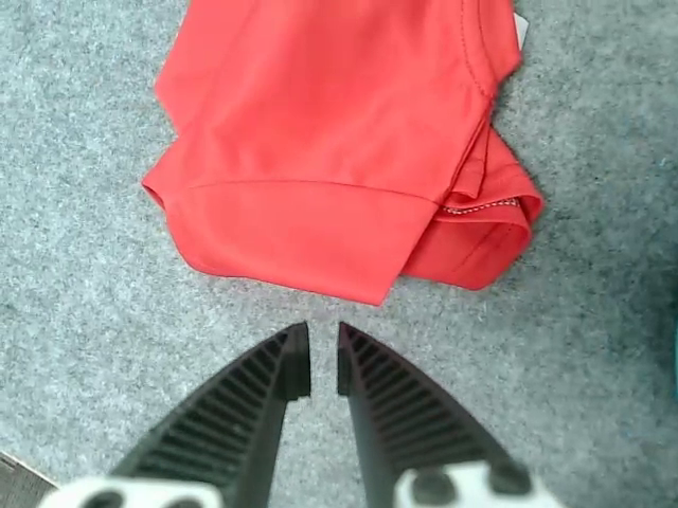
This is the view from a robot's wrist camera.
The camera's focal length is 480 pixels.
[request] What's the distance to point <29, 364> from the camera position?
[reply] Approx. 27.6 centimetres.
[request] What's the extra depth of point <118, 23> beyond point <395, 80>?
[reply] Approx. 5.4 centimetres.
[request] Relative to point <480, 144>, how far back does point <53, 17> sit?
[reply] Approx. 5.8 centimetres.
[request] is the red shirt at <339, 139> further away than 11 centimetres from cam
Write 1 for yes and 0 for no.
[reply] 1
